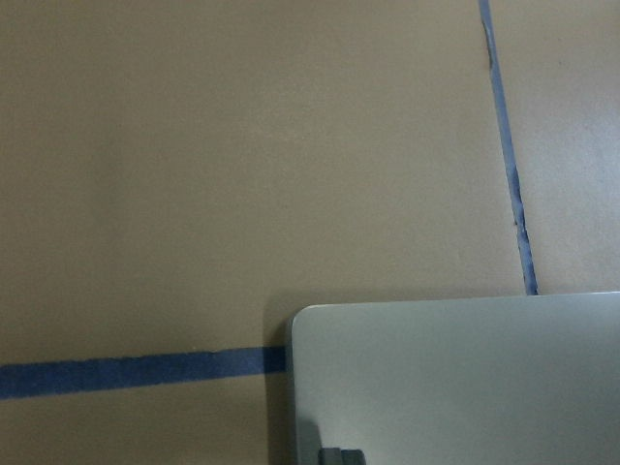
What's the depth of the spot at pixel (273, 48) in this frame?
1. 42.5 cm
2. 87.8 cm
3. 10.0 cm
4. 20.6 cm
4
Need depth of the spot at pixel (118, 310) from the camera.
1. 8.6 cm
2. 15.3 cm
2
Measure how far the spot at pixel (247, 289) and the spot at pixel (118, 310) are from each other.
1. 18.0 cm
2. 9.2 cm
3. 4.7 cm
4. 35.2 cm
3
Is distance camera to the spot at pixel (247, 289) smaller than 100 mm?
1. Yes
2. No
2
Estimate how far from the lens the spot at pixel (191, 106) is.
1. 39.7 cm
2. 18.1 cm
2
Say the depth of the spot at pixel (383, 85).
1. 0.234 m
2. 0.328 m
1
